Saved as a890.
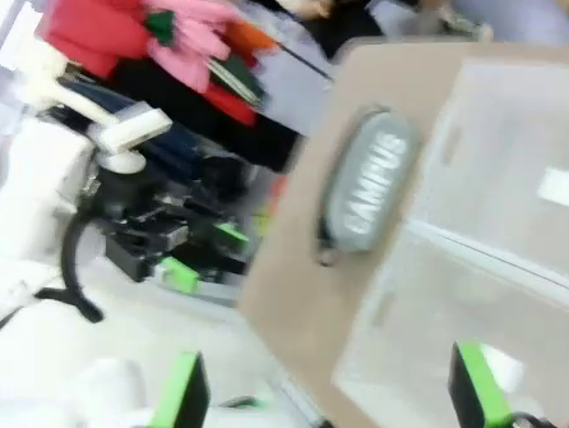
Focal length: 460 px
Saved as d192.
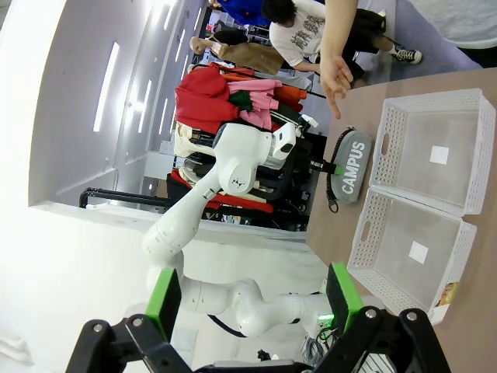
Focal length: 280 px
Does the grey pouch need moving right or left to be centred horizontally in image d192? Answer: Left.
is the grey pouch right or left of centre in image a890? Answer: Right.
